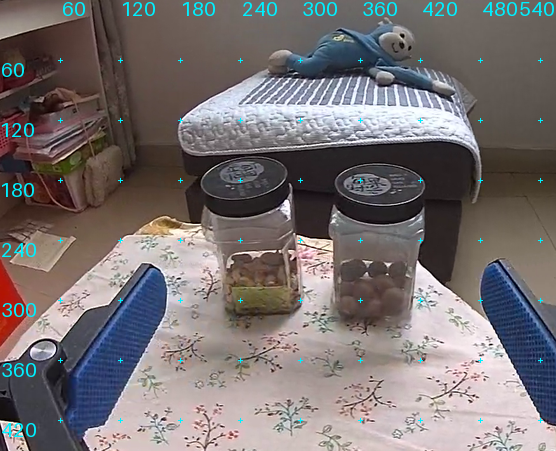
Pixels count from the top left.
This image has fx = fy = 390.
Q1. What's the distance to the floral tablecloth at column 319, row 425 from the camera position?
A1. The floral tablecloth at column 319, row 425 has a depth from the camera of 0.330 metres.

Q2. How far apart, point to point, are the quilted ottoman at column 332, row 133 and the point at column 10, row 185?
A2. In the real scene, the quilted ottoman at column 332, row 133 and the point at column 10, row 185 are separated by 1.305 metres, point to point.

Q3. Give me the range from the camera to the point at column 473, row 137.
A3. In camera coordinates, the point at column 473, row 137 has a depth of 0.595 metres.

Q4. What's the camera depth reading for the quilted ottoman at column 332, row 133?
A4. The distance between the camera and the quilted ottoman at column 332, row 133 comes out to 0.639 metres.

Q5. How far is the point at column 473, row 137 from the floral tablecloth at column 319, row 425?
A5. Measured point to point, the point at column 473, row 137 and the floral tablecloth at column 319, row 425 are 0.518 metres apart.

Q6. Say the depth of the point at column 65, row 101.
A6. Looking through the camera, the point at column 65, row 101 is about 1.095 metres away.

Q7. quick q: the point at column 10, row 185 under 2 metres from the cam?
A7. Yes

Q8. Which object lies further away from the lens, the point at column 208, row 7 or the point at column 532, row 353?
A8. Of the point at column 208, row 7 and the point at column 532, row 353, the one farther from the camera is the point at column 208, row 7.

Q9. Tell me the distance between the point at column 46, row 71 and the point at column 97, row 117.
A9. As the crow flies, the point at column 46, row 71 to the point at column 97, row 117 is 0.294 metres.

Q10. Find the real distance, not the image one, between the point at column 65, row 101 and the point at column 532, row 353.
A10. As the crow flies, the point at column 65, row 101 to the point at column 532, row 353 is 1.335 metres.

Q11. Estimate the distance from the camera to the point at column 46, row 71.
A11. The camera is separated from the point at column 46, row 71 by 1.174 metres.

